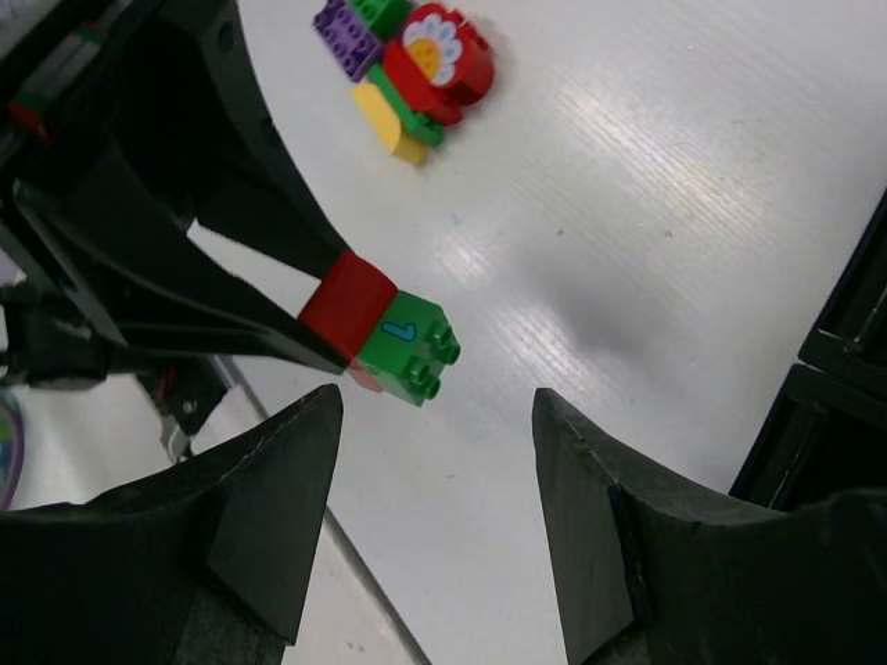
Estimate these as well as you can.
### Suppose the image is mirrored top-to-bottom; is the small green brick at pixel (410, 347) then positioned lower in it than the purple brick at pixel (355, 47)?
no

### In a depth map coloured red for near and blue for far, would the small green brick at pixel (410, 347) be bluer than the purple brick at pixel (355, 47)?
no

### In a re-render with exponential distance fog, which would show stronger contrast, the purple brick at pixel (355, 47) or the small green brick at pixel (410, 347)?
the small green brick

